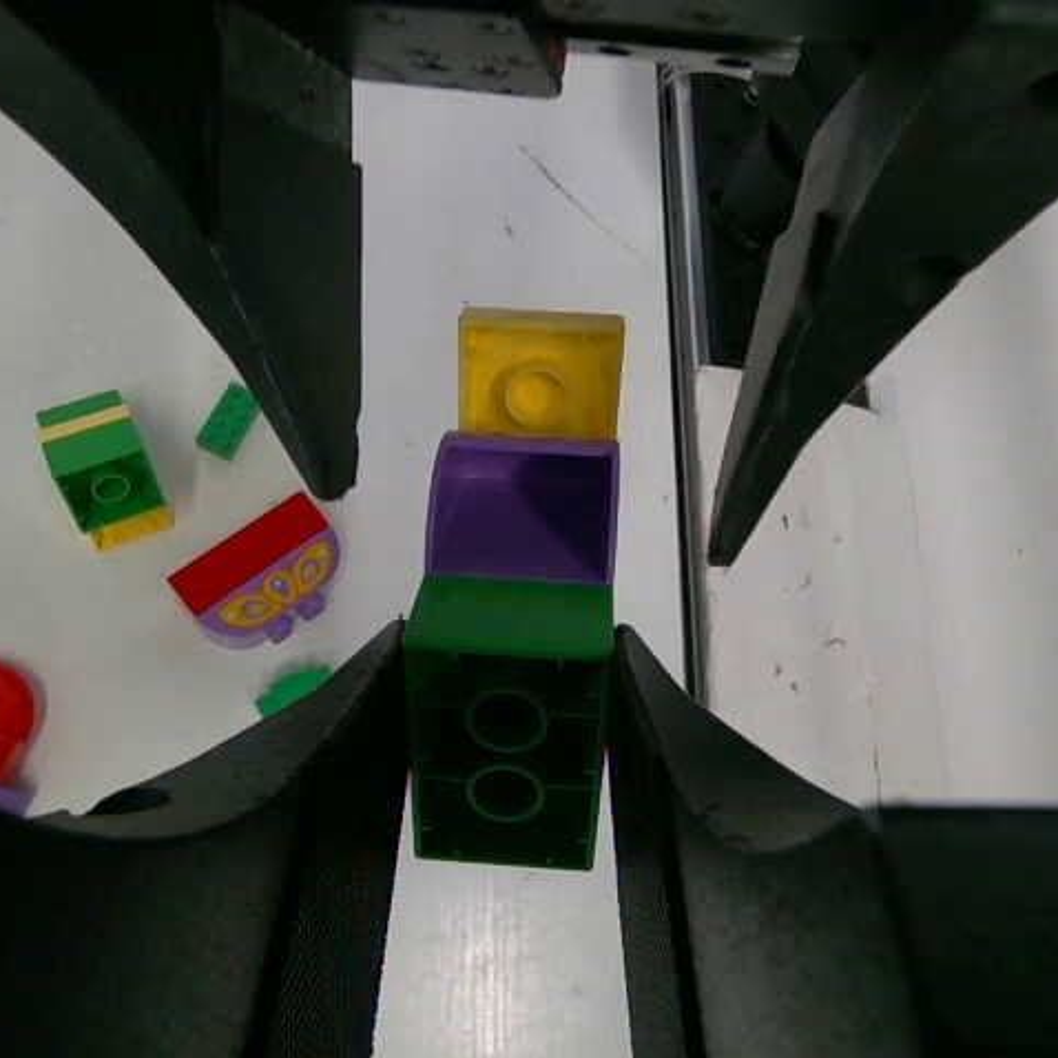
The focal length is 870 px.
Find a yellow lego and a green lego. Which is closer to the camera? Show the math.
Yellow lego: at (538, 375), depth: about 16.9 cm
Green lego: at (505, 654), depth: about 12.9 cm
Depths: 12.9 < 16.9
Closer: green lego
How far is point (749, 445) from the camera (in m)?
0.136
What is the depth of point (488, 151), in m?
0.473
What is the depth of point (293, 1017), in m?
0.077
